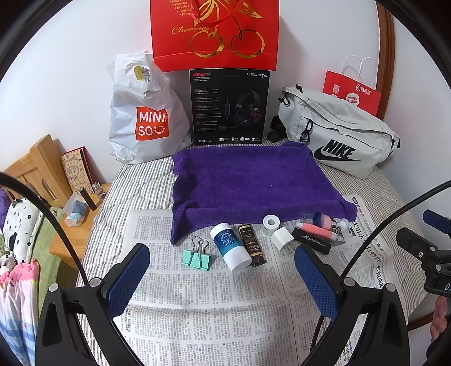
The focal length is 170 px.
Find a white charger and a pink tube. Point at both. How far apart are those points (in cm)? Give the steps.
White charger: at (282, 237), depth ≈ 26.3 cm
Pink tube: at (317, 229), depth ≈ 27.9 cm
Offset in the image plane ≈ 7.7 cm
Depth offset = 27.9 − 26.3 = 1.6 cm
Total distance = √(offset in the image plane² + depth offset²) = √(7.7² + 1.6²) = 7.9 cm
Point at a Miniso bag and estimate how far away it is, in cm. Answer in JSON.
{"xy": [143, 113], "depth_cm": 34.9}
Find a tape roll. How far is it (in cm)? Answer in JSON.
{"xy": [271, 222], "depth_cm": 28.6}
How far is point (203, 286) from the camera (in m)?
0.230
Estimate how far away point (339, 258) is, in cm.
24.8
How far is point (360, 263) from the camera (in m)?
0.227
